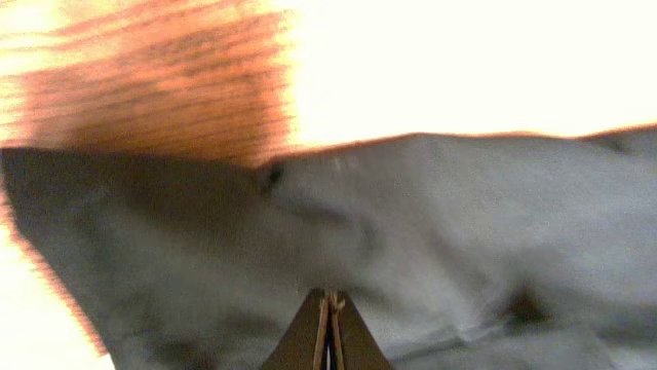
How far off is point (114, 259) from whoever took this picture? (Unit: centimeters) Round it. 13 centimeters.
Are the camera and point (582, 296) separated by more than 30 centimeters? Nope.
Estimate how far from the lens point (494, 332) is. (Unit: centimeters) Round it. 18 centimeters.
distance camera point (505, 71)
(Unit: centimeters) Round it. 12 centimeters.
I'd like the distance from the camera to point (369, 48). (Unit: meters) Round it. 0.12 meters.
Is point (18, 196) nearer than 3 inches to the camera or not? Nope.
